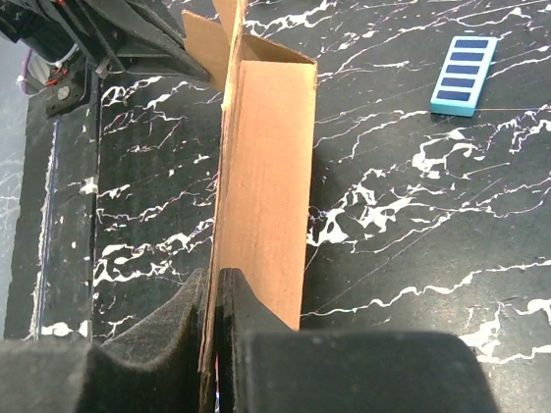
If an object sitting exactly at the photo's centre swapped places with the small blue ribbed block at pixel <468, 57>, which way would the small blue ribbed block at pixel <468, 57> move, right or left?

Left

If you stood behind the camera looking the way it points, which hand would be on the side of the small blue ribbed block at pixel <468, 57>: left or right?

Right

